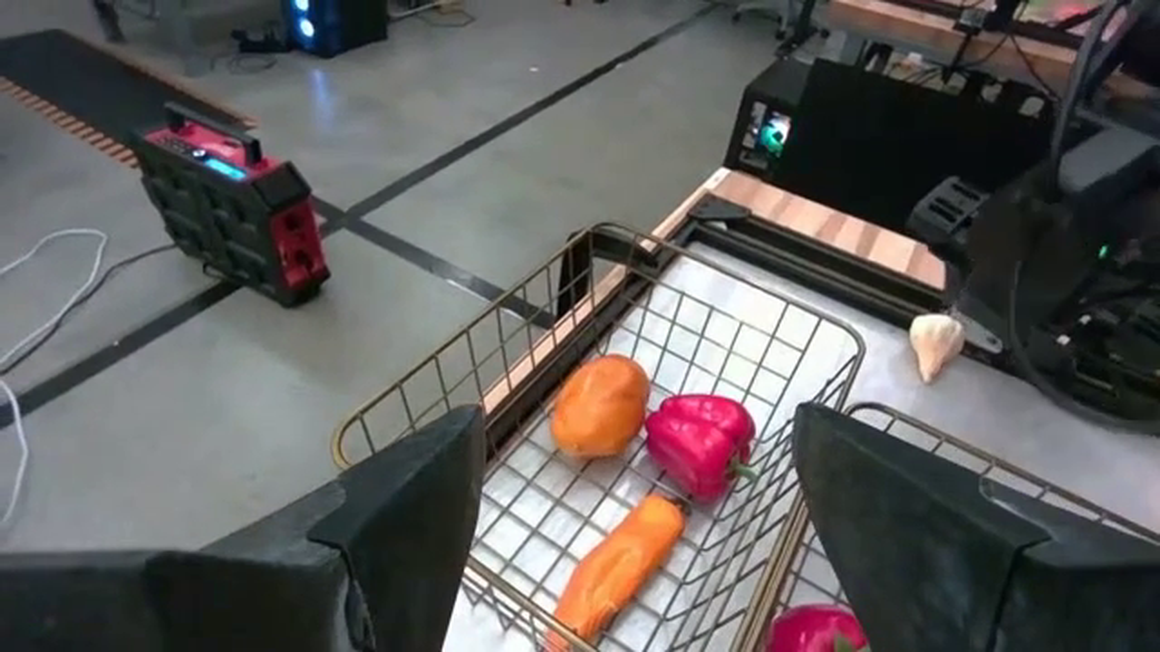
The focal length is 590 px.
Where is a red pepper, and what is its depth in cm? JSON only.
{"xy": [698, 426], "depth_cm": 40.8}
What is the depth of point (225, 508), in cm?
125.5
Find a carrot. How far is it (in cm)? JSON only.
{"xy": [613, 569], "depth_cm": 35.1}
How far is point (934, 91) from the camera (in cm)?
149.7
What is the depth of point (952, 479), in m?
0.074
